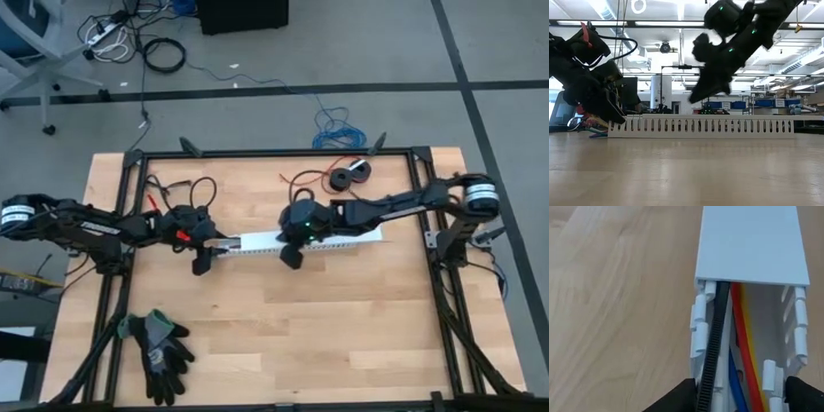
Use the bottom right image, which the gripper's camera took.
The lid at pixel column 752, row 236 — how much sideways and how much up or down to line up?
Right: 4 millimetres, up: 61 millimetres.
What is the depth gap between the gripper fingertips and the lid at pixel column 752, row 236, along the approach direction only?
36 millimetres.
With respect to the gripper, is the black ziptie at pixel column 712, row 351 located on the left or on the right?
Left.
